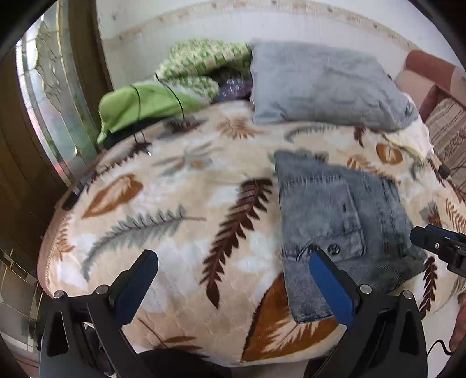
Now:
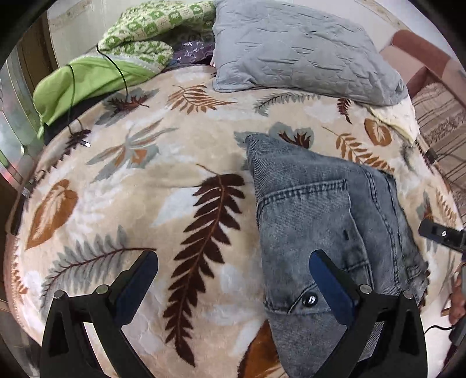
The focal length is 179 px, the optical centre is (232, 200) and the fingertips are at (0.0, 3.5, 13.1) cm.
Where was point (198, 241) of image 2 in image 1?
[237, 215]
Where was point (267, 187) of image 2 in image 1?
[285, 177]
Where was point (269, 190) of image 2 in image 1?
[285, 179]
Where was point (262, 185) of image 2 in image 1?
[282, 177]
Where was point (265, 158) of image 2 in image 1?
[285, 162]
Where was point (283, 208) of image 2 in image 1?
[295, 189]
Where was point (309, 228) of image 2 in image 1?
[313, 201]
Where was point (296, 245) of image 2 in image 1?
[303, 210]
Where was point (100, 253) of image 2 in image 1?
[160, 221]
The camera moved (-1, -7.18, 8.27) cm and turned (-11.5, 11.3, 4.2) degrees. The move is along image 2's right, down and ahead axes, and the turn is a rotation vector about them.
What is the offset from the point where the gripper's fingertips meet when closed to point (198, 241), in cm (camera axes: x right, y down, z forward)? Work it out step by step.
Same point in image 1: (237, 215)
Lens distortion: small
With the camera's turn undone = (237, 215) rotated by (11.5, -11.3, -4.2) degrees = (201, 180)
Parallax in y = 180 − 241 = -61 px
Pixels from centre = 180 − 200 = -20 px
Depth = (focal length × move down − pixels from centre × move ahead) ÷ parallax = (179 × (-7.18) − (-20) × 8.27) ÷ (-61) = (-1285.22 − (-165.4)) ÷ (-61) = -1119.82 ÷ (-61) = 18.4 cm
Right of the camera ≈ -3.6 cm
Down from the camera ≈ 4.4 cm
From the fingertips = (right, down, depth) − fingertips = (-3.6, 4.4, 18.4) − (0.0, 3.5, 13.1) = (-3.6, 0.9, 5.3) cm
Between the fingers? no
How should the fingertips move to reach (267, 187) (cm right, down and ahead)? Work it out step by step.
Same point in image 1: (285, 177)
Lens distortion: small
With the camera's turn undone = (285, 177) rotated by (11.5, -11.3, -4.2) degrees = (247, 138)
Parallax in y = 138 − 187 = -49 px
Pixels from centre = 138 − 200 = -62 px
Depth = (focal length × move down − pixels from centre × move ahead) ÷ parallax = (179 × (-7.18) − (-62) × 8.27) ÷ (-49) = (-1285.22 − (-512.74)) ÷ (-49) = -772.48 ÷ (-49) = 15.8 cm
Right of the camera = (x − centre x) × depth ÷ focal length = (267 − 232) × 15.8 ÷ 179 = 3.1 cm
Down from the camera = (y − centre y) × depth ÷ focal length = (187 − 200) × 15.8 ÷ 179 = -1.1 cm
From the fingertips = (right, down, depth) − fingertips = (3.1, -1.1, 15.8) − (0.0, 3.5, 13.1) = (3.1, -4.6, 2.7) cm
Between the fingers? no
